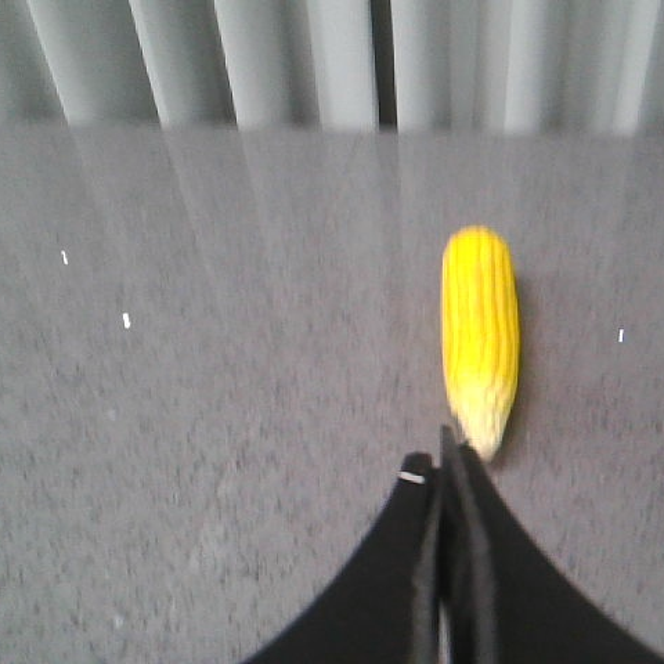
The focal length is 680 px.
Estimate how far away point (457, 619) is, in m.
0.083
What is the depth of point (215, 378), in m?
0.425
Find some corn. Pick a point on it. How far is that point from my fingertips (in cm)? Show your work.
Where the fingertips would meet: pixel (448, 502), depth ≈ 11.7 cm
Corn: pixel (480, 307), depth ≈ 40.4 cm
Ahead = object depth - fingertip depth = 40.4 - 11.7 = 28.7 cm
Right of the fingertips ≈ 2.6 cm
Down from the fingertips ≈ -3.7 cm
Total distance = sqrt(ahead^2 + right^2 + down^2) = sqrt(28.7^2 + 2.6^2 + (-3.7)^2) = 29.1 cm
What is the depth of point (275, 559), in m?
0.328
